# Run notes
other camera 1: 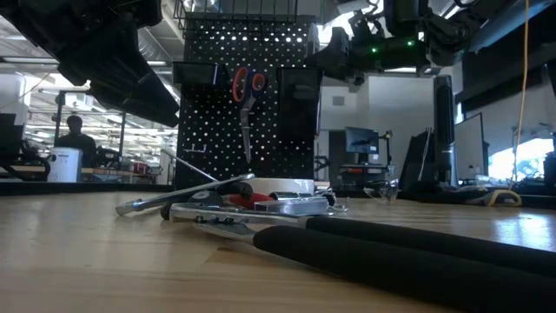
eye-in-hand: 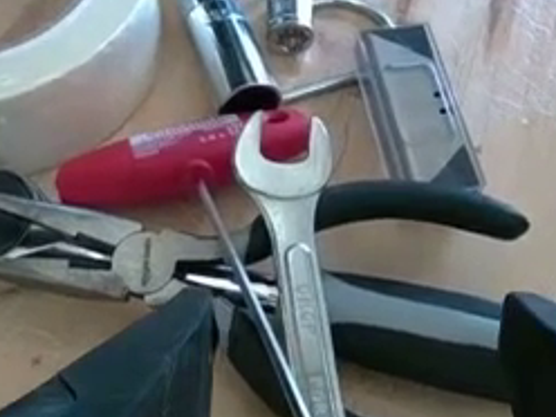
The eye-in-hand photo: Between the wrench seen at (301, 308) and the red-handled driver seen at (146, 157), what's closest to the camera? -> The wrench.
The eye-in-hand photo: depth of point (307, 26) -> 259 mm.
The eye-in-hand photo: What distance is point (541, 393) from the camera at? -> 90 mm.
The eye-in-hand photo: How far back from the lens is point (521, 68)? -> 270 mm.
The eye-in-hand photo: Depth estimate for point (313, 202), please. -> 194 mm.
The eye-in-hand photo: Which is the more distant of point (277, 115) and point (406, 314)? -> Point (277, 115).
